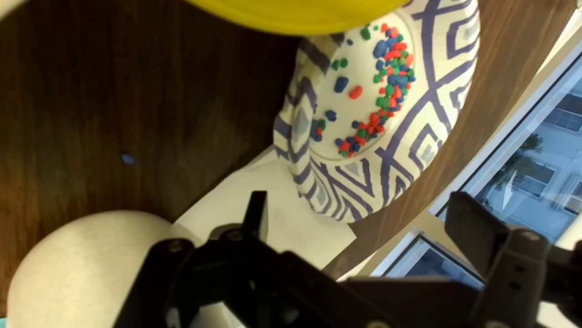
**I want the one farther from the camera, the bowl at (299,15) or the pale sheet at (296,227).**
the pale sheet

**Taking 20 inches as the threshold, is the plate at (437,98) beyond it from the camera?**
nope

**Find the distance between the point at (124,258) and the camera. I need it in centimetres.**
13.3 centimetres

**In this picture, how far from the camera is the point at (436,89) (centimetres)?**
22.8 centimetres

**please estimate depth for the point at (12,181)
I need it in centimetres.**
13.5 centimetres

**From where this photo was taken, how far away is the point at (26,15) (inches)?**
4.5 inches

